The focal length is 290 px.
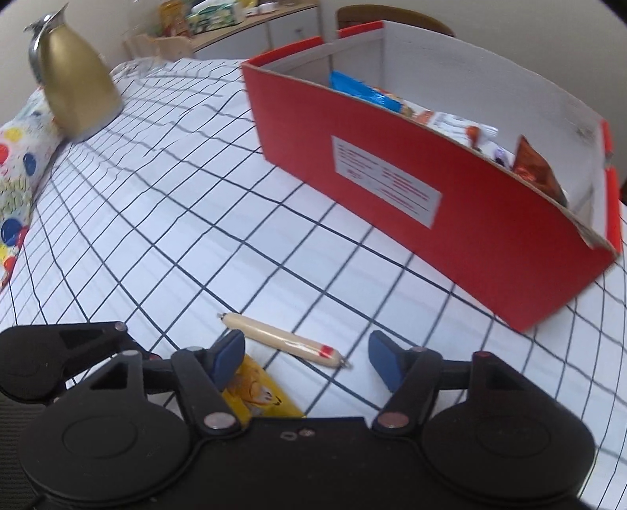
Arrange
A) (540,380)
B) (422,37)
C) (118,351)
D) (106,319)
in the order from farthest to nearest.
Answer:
(422,37) → (106,319) → (540,380) → (118,351)

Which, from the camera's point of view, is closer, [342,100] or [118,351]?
[118,351]

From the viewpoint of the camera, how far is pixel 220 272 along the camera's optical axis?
0.219 metres

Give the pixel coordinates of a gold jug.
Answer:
(77, 81)

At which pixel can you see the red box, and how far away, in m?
(473, 243), 0.156 m

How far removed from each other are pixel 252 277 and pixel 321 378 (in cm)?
8.9

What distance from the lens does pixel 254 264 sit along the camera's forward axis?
220 mm

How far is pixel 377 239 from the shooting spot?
0.734 ft

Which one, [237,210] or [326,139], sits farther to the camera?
[237,210]

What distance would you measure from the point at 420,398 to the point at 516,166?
23.5 centimetres

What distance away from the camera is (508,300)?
16.1 centimetres

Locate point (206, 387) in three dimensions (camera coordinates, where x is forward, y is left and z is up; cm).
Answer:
(6.7, 2.8, -3.4)

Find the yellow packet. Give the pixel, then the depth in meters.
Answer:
[259,393], 0.143 meters

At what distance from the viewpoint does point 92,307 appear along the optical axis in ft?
0.689

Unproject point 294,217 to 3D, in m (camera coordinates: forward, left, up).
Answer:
(0.242, 0.015, 0.031)

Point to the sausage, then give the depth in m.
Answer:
(285, 341), 0.177 m

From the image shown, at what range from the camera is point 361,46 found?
0.895 feet

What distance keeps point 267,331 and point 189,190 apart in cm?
17.8

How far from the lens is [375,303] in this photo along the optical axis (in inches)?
7.70

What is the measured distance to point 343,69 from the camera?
0.278 m

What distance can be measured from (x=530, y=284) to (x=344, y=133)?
0.145 metres
